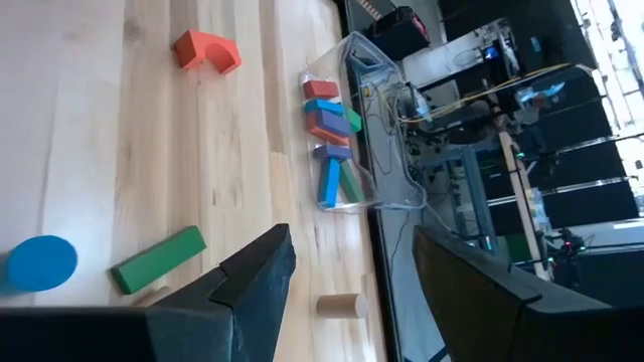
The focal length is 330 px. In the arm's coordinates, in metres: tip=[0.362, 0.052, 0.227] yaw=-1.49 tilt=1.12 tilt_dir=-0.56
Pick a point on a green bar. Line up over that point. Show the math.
Green bar: at (144, 267)
Spot straight below the gripper: (99, 291)
Gap right in the image ~ 0.022 m
Gap up in the image ~ 0.019 m
Image right, in the arm's axes = (cos(yaw), sin(yaw)) = (cos(-1.49), sin(-1.49)) = (0.081, -0.997)
Image up, in the arm's axes = (-sin(yaw), cos(yaw)) = (0.997, 0.081)
Move = gap right * image right + gap up * image up = 0.022 * (0.081, -0.997) + 0.019 * (0.997, 0.081) = (0.021, -0.020) m
New position = tip + move = (0.362, 0.052) + (0.021, -0.020) = (0.383, 0.032) m
Distance to move = sqrt(0.021**2 + (-0.020)**2) = 0.029 m
Lined up before moving (within 0.02 m)? 0.029 >= 0.02, so no
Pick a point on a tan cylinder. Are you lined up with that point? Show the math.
Tan cylinder: at (343, 306)
Spot straight below the gripper: (99, 291)
Gap right in the image ~ 0.256 m
Gap up in the image ~ 0.006 m, after correcting for the viewing angle (in raw pixels, the point is below the landing spot)
Image right, in the arm's axes = (cos(yaw), sin(yaw)) = (cos(-1.49), sin(-1.49)) = (0.081, -0.997)
Image up, in the arm's axes = (-sin(yaw), cos(yaw)) = (0.997, 0.081)
Move = gap right * image right + gap up * image up = 0.256 * (0.081, -0.997) + 0.006 * (0.997, 0.081) = (0.027, -0.255) m
New position = tip + move = (0.362, 0.052) + (0.027, -0.255) = (0.389, -0.203) m
Distance to move = sqrt(0.027**2 + (-0.255)**2) = 0.256 m
Lined up (within 0.02 m)? 0.256 >= 0.02, so no
